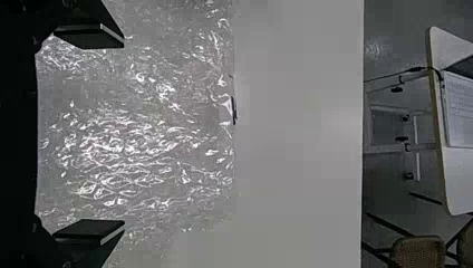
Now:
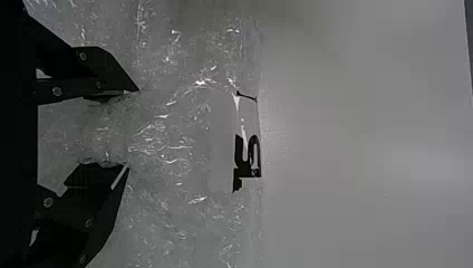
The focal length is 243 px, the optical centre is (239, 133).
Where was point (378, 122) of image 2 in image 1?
[302, 74]
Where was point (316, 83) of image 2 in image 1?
[262, 45]
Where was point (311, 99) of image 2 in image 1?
[258, 57]
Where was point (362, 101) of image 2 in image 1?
[292, 59]
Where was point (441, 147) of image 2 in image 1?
[340, 93]
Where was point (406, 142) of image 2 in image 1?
[319, 89]
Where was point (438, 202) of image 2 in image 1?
[336, 127]
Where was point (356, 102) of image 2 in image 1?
[288, 60]
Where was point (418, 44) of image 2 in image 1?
[332, 20]
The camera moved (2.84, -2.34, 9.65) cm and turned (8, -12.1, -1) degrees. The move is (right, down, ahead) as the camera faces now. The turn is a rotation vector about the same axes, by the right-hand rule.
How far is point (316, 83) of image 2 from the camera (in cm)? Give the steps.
Same point in image 1: (262, 45)
Lens distortion: small
With the camera's turn undone = (262, 45) rotated by (-8, 12.1, 1) degrees = (315, 80)
Parallax in y = 80 − 83 = -3 px, too small to triangulate
Estimated depth ≈ 22.6 cm
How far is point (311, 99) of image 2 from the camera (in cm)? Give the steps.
Same point in image 1: (258, 57)
Lens distortion: small
With the camera's turn undone = (258, 57) rotated by (-8, 12.1, 1) degrees = (311, 92)
Parallax in y = 92 − 99 = -7 px, too small to triangulate
Estimated depth ≈ 22.0 cm
